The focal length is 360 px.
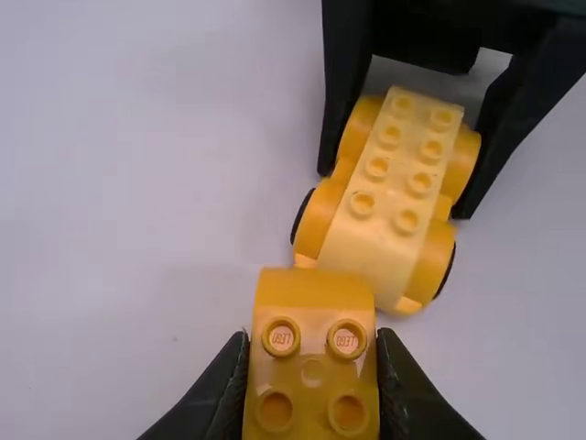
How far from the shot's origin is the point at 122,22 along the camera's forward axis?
0.749 ft

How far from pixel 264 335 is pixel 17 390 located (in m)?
0.120

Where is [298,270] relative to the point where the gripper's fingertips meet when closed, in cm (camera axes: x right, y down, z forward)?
(-0.1, -2.0, 1.2)

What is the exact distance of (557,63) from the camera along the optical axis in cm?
12.3

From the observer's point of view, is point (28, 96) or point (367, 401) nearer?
point (367, 401)

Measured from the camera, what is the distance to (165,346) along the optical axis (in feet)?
0.479

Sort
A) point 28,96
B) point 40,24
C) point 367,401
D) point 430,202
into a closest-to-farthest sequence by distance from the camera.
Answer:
point 367,401
point 430,202
point 28,96
point 40,24

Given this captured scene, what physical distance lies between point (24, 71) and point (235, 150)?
0.467 ft

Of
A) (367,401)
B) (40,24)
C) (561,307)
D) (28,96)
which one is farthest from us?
(40,24)

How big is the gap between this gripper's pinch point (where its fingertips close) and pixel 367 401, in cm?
2.0

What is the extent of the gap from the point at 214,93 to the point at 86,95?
0.241ft

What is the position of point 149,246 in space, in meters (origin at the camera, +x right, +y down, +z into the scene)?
(-0.070, 0.010, 0.164)

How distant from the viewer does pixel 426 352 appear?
5.71 inches

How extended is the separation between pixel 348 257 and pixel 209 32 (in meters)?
0.181

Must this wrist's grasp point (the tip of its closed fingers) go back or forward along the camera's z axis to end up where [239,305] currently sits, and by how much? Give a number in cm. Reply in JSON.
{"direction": "forward", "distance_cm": 5.8}

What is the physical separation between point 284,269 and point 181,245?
0.076 m

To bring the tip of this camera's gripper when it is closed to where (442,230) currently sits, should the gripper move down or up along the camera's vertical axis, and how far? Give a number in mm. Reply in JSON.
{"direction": "up", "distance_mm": 32}

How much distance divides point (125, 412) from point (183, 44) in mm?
202

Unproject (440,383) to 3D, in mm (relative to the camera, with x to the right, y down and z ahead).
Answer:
(55, 63, 140)

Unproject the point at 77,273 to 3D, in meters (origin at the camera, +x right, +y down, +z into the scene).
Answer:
(-0.100, 0.022, 0.159)

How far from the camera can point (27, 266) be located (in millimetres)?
160

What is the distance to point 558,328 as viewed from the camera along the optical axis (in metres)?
0.149

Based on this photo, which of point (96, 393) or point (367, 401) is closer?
point (367, 401)

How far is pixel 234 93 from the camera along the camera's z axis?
0.665 ft

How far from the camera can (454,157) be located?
0.144 meters

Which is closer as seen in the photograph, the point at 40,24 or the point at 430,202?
the point at 430,202

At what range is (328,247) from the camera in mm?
127
